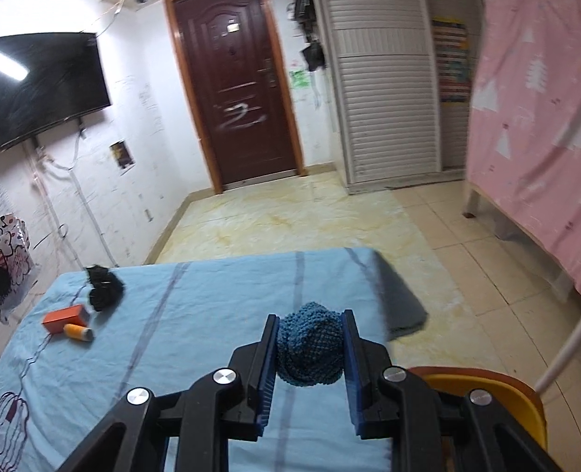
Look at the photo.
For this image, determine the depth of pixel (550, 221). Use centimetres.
84.2 centimetres.
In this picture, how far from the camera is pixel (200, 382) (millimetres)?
73 millimetres.
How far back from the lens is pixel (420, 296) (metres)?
1.176 metres.
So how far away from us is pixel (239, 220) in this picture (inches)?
85.4 inches.
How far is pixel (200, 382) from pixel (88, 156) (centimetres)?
177.1 centimetres.
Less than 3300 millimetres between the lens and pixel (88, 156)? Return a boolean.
True
